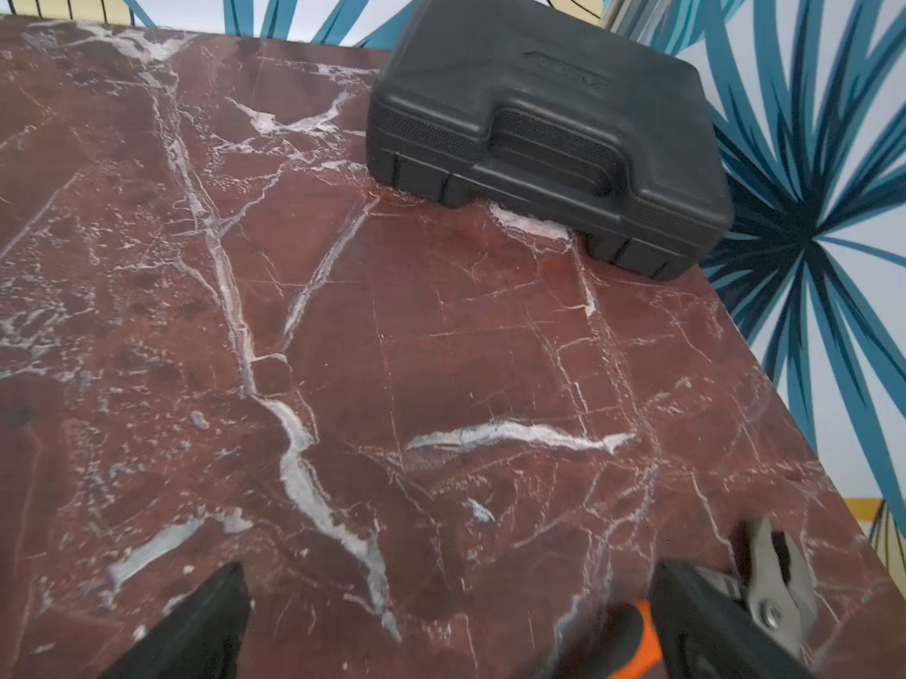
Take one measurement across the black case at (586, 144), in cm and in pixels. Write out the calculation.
True size: about 22.5 cm
Edge pixels: (387, 62), (730, 204)
Size in pixels = sqrt((730 - 387)^2 + (204 - 62)^2) = 371 px
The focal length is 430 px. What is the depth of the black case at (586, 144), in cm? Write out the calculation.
Distance from the camera = focal length * true size / size in pixels = 430 * 22.5 / 371 = 26.1 cm
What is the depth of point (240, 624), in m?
0.094
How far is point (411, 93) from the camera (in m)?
0.245
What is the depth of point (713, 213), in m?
0.262
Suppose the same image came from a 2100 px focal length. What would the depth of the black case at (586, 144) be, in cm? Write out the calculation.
Distance from the camera = focal length * true size / size in pixels = 2100 * 22.5 / 371 = 127.4 cm
